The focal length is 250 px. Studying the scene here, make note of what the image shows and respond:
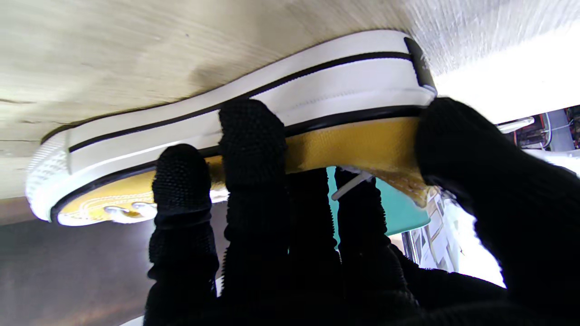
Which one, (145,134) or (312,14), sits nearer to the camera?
(312,14)

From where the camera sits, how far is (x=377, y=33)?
8.2 centimetres

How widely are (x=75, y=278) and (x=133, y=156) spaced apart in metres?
0.411

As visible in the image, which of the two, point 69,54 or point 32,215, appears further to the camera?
point 32,215

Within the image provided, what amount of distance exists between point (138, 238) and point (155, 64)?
454 mm

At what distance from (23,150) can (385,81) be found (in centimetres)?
19.6

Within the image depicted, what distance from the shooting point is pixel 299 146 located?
0.088m

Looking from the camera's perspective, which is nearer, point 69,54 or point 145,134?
point 69,54

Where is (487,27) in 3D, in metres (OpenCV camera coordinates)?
(0.084, -0.058, 0.107)

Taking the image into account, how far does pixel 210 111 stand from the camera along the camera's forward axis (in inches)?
4.03

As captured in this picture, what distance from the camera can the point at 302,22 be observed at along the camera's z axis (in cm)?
7.8

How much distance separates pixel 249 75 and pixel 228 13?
0.030 metres

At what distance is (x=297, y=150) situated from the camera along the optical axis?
8.9 centimetres

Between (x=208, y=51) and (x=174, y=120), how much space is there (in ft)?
0.124

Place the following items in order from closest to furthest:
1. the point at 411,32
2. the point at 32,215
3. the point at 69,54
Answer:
the point at 69,54, the point at 411,32, the point at 32,215

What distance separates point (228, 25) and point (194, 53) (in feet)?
0.057

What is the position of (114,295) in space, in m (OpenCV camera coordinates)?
(-0.293, 0.218, 0.394)

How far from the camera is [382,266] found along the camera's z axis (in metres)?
0.097

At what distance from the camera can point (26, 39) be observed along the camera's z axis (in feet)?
0.199

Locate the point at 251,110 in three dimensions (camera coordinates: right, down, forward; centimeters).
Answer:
(-1.2, -1.4, 6.9)

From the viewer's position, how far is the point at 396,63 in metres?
0.081

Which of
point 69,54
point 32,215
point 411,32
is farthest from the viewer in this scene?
point 32,215

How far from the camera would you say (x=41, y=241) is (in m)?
0.351
